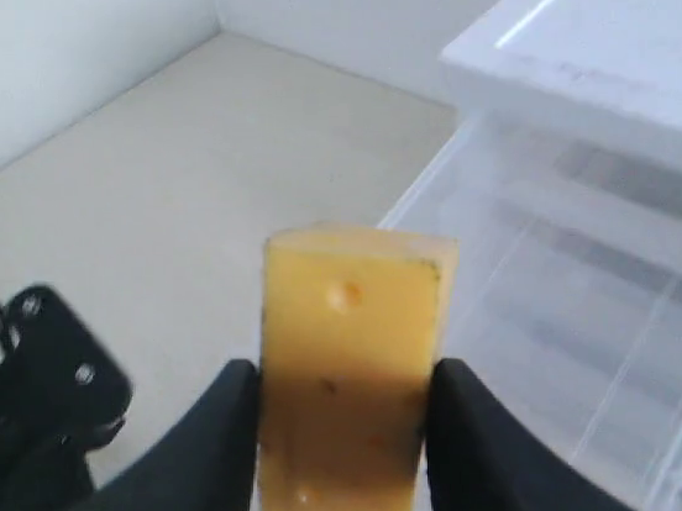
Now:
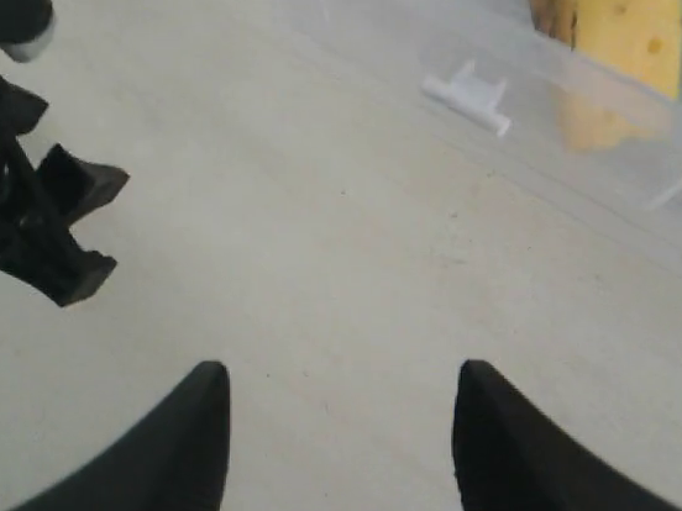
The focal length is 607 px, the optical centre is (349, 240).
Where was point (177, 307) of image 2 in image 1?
out of view
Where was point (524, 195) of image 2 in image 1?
hidden
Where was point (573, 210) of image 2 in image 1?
hidden
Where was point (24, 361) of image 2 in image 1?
out of view
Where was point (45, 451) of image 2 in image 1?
out of view
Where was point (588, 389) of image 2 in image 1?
out of view
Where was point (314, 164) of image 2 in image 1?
hidden
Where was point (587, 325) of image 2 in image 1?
out of view
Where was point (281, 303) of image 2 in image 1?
out of view
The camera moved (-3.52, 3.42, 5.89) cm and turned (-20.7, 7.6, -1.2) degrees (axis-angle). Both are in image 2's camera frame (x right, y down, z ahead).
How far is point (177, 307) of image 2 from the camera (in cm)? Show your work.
Match in image 1: out of view, so can't triangulate
Depth by eye ≈ 34.5 cm
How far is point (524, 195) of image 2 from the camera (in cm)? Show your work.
Match in image 1: hidden, so can't triangulate
Depth by eye ≈ 37.0 cm
